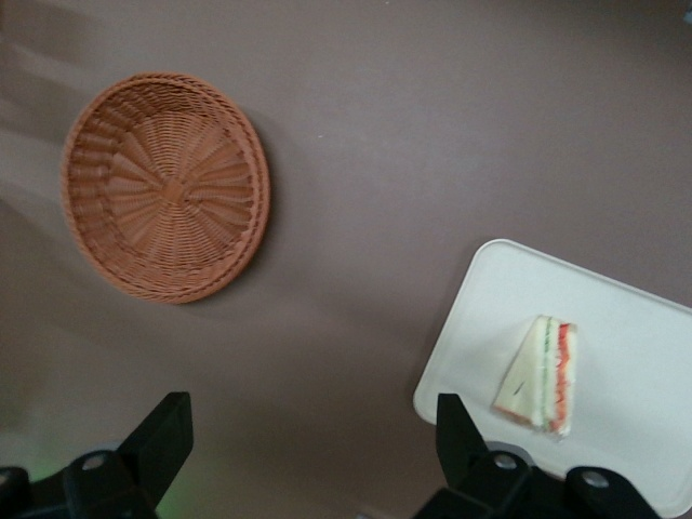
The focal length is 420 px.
Prompt: check: width of the sandwich at (537, 372) < 10 cm?
A) No
B) Yes
Response: B)

